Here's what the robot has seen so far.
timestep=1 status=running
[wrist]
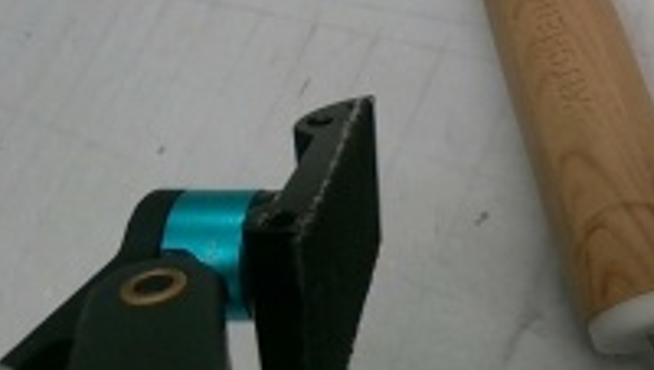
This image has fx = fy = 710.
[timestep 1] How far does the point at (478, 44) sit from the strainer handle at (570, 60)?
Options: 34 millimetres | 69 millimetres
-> 34 millimetres
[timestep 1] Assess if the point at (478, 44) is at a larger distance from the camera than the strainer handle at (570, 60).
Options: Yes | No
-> Yes
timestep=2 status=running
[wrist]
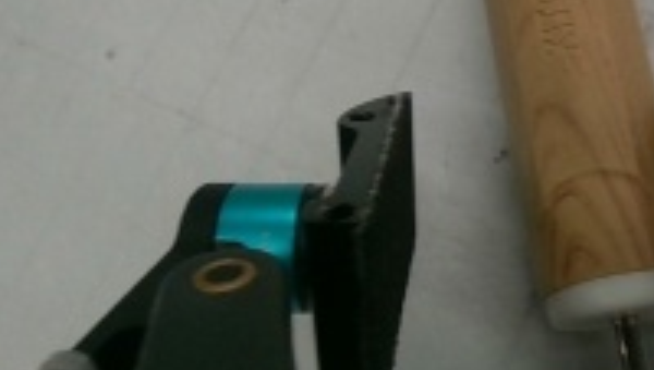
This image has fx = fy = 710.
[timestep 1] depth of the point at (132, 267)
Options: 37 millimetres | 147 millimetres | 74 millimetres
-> 74 millimetres
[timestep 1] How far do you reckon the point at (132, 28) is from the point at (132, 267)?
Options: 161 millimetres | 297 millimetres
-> 161 millimetres
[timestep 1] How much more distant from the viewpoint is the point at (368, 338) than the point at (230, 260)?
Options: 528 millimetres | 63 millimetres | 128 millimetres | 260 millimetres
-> 63 millimetres
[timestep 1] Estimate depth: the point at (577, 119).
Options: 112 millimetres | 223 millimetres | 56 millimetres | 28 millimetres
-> 112 millimetres
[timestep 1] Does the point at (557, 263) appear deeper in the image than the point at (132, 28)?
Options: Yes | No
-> No
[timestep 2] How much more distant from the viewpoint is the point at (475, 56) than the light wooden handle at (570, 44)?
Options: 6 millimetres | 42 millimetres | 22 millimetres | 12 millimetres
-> 22 millimetres
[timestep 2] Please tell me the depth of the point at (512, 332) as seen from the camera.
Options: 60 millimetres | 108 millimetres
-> 108 millimetres
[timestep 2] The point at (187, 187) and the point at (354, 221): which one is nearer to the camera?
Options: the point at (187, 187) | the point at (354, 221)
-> the point at (354, 221)
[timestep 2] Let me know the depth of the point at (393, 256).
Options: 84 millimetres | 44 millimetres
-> 84 millimetres
